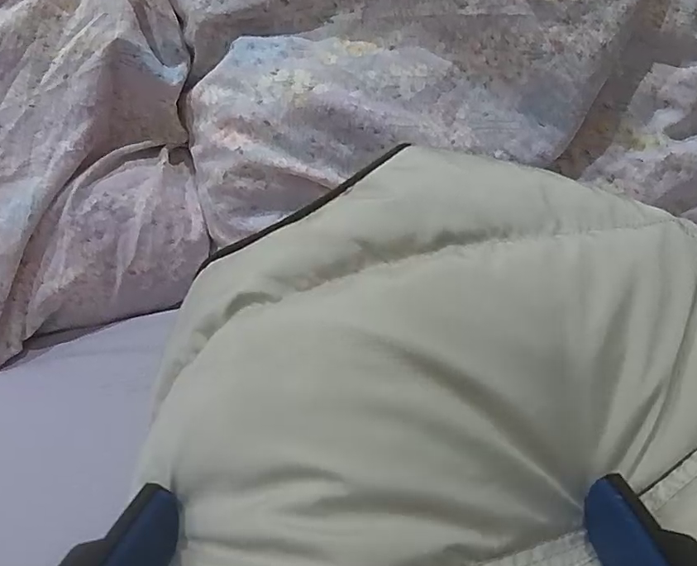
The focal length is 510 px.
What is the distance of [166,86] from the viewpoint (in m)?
0.325

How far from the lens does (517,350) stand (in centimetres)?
10.5

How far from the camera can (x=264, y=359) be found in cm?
10.8

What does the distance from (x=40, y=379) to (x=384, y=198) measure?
24.4 centimetres

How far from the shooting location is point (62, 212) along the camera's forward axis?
0.304 metres

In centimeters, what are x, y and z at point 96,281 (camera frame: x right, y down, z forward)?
(-16.8, -0.6, 31.0)

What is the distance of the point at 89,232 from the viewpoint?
1.001ft

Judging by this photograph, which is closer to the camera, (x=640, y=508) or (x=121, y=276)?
(x=640, y=508)

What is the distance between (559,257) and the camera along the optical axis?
0.117m

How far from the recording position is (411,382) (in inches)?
3.95

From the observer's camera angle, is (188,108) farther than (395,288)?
Yes

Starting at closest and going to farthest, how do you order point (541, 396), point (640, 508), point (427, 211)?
point (640, 508)
point (541, 396)
point (427, 211)

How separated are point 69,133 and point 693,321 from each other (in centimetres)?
35.8

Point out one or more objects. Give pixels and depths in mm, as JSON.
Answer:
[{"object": "crumpled floral duvet", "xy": [307, 64], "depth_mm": 308}, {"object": "pale beige puffer jacket", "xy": [431, 411], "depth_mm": 98}]

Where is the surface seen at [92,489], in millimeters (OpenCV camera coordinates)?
(-112, 84, 185)

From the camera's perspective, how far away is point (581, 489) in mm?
99

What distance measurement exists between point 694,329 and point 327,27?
0.296m

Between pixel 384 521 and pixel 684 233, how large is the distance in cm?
11.7
